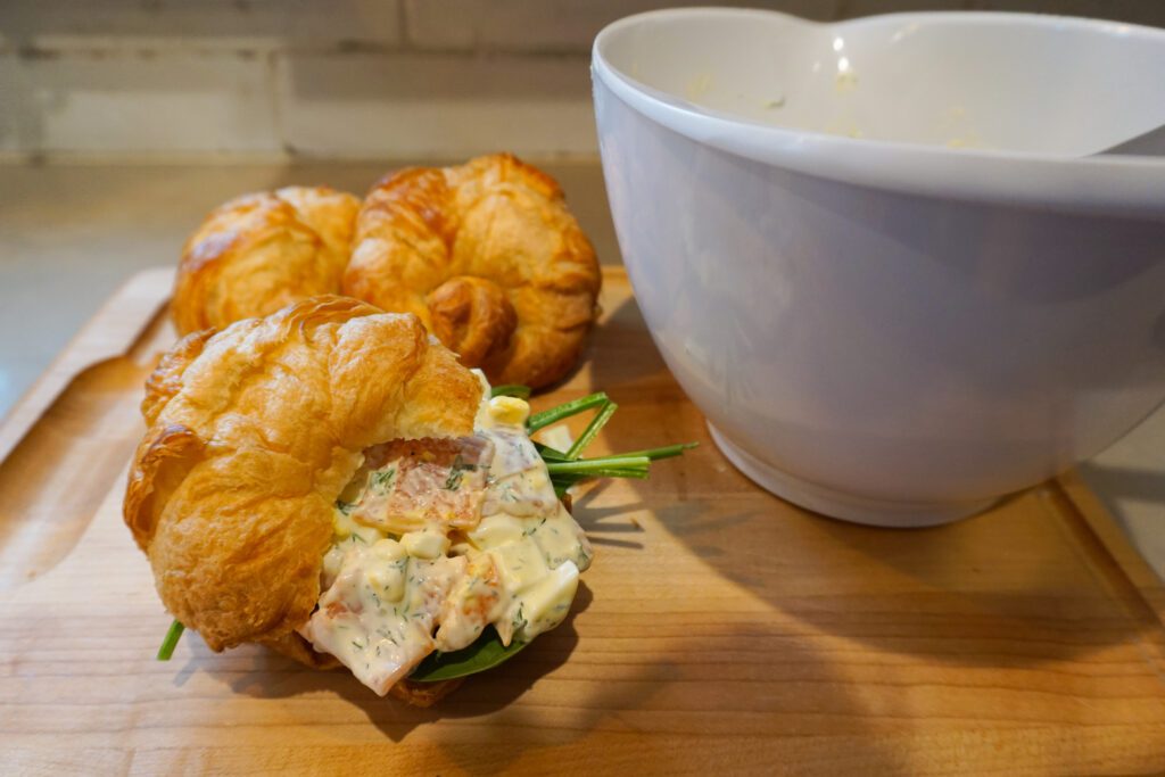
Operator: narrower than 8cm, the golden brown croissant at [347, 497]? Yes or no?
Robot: No
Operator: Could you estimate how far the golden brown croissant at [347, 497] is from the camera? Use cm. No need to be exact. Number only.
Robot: 28
